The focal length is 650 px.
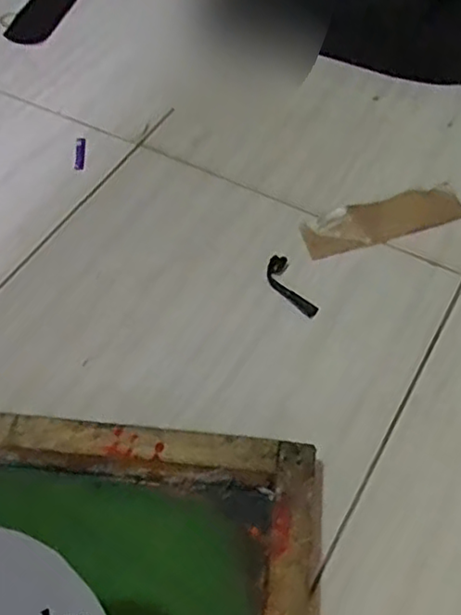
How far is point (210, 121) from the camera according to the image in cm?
80.9

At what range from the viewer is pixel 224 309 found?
2.088 feet

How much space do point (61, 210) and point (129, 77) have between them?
0.851 ft

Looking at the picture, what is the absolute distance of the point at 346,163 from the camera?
77.5cm

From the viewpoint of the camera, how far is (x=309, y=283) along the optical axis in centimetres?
65.4

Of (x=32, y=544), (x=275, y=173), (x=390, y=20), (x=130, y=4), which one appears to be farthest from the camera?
(x=130, y=4)

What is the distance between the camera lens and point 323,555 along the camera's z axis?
49.5 centimetres

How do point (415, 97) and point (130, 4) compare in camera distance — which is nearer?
point (415, 97)

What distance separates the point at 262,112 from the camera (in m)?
0.82

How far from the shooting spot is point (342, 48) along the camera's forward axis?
871 millimetres

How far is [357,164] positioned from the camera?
776 mm

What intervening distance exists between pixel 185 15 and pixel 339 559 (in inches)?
29.43

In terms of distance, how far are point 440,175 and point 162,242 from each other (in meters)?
0.33

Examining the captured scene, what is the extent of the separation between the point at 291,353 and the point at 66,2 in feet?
2.26

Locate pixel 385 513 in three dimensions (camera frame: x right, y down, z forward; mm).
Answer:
(124, 166, 514)

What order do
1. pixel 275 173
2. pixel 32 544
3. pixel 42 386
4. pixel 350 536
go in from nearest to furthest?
1. pixel 32 544
2. pixel 350 536
3. pixel 42 386
4. pixel 275 173

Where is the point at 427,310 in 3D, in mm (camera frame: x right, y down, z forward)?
(192, 3, 635)

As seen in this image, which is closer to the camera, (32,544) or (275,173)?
(32,544)

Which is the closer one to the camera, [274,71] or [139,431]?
[139,431]

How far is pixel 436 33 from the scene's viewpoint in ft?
2.78

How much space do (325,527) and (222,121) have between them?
510 millimetres

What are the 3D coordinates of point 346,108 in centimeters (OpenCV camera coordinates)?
(14.5, -24.7, 82.4)

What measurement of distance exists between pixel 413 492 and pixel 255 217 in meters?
0.33
